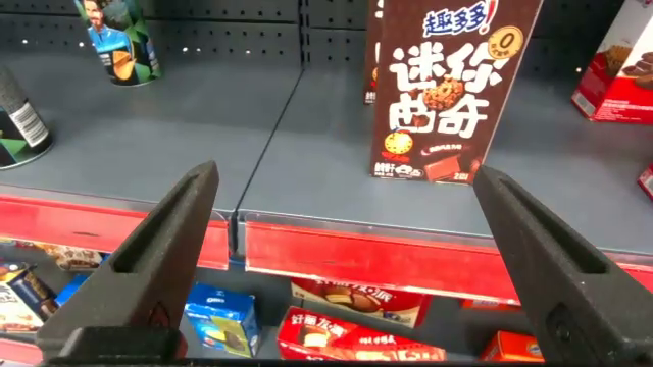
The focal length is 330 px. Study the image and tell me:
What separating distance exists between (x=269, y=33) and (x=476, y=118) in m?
0.318

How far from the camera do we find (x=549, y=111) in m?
0.375

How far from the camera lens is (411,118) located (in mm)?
248

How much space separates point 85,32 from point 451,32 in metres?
0.542

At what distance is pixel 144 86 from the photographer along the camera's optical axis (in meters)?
0.434

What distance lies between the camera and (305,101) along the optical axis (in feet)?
1.308

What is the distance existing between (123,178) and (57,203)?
5.5 cm

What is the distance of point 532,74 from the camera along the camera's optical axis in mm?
435

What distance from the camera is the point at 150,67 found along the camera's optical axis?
1.424 ft

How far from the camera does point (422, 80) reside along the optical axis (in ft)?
0.750

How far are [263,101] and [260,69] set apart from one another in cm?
9.1

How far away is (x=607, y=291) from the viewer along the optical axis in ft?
0.232

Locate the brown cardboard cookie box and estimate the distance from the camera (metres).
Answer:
(448,92), 0.232 metres

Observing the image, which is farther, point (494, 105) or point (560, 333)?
point (494, 105)

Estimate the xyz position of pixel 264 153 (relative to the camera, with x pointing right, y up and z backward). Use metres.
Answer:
(-0.059, 0.027, -0.324)

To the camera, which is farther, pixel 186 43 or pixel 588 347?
pixel 186 43

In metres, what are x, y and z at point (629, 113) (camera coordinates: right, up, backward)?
(0.317, 0.070, -0.348)
